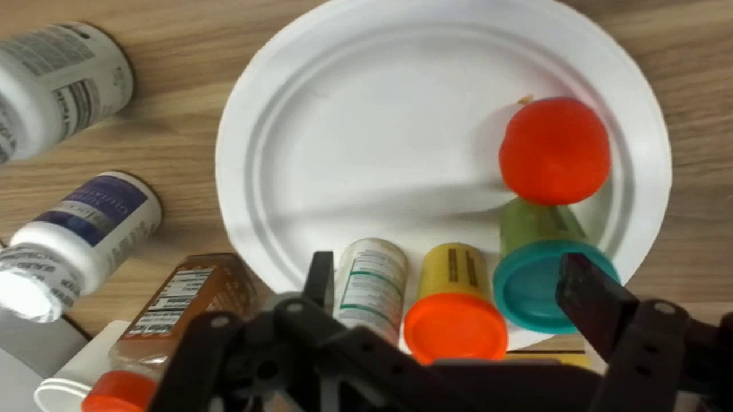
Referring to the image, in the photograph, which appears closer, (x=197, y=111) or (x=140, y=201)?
(x=197, y=111)

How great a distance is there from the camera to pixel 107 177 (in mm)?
246

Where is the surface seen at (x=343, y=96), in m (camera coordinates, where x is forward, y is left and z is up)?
(0.200, 0.012, 0.054)

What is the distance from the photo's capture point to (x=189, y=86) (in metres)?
0.216

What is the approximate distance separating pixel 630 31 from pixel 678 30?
17mm

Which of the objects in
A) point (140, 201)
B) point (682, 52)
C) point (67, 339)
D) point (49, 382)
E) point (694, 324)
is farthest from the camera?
point (67, 339)

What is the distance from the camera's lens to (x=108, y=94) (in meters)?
0.201

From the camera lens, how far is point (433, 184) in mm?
222

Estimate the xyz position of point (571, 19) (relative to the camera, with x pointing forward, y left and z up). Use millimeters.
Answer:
(153, -74, 69)

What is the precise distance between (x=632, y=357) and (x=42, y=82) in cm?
21.8

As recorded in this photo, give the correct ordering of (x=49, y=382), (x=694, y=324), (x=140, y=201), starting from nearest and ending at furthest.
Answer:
(x=694, y=324)
(x=140, y=201)
(x=49, y=382)

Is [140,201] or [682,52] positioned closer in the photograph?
[682,52]

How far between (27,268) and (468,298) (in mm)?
201

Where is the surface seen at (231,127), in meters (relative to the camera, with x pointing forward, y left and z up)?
(0.200, 0.066, 0.039)

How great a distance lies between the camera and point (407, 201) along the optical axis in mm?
230

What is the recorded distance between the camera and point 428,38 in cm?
17.1

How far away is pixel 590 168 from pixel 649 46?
0.197 feet

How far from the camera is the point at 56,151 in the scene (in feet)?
0.830

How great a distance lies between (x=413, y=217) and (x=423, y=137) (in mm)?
49

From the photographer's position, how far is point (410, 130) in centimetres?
20.6

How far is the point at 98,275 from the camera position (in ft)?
0.710

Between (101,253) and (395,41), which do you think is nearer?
(395,41)

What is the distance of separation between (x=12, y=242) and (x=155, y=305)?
7.5 centimetres
